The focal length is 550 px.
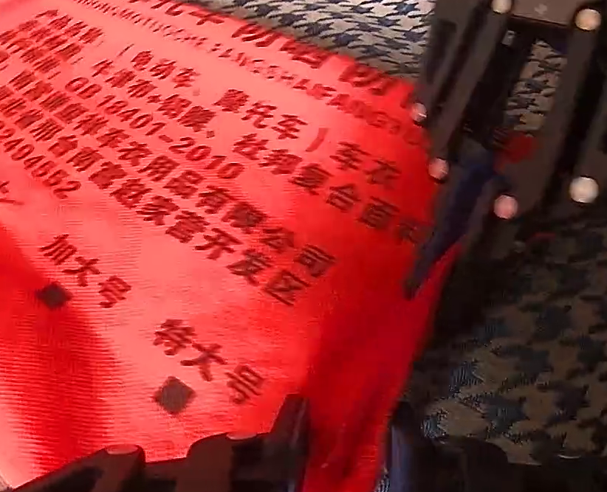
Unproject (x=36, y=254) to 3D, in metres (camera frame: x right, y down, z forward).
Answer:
(-0.109, 0.002, 0.210)

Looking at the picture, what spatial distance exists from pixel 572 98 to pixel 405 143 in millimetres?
107

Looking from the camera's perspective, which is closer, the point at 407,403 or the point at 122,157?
the point at 407,403

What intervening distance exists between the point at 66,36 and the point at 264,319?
0.21 metres

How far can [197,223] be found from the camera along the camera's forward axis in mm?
221

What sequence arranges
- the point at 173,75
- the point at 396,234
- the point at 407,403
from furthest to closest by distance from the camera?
the point at 173,75 > the point at 396,234 > the point at 407,403

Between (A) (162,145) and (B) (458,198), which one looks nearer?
(B) (458,198)

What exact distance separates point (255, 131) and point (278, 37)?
0.224ft

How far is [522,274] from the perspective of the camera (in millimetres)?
217

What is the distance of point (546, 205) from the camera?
14.9cm

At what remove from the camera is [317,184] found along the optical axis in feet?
0.77

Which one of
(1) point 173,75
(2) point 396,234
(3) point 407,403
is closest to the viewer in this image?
(3) point 407,403

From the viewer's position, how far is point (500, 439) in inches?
6.91

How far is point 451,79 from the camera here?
19.2cm

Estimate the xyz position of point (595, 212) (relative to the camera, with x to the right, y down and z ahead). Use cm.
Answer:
(7.8, -1.1, 13.6)

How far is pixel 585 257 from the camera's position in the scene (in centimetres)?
22.5

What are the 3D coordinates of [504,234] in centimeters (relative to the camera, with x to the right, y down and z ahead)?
(6.1, -0.4, 16.1)

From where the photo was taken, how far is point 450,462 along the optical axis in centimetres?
10.1

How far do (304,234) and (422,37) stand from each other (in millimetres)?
194

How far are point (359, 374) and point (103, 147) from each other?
0.503ft

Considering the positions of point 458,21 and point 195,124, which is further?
point 195,124

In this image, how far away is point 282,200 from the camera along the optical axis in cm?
22.9

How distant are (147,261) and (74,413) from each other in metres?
0.07
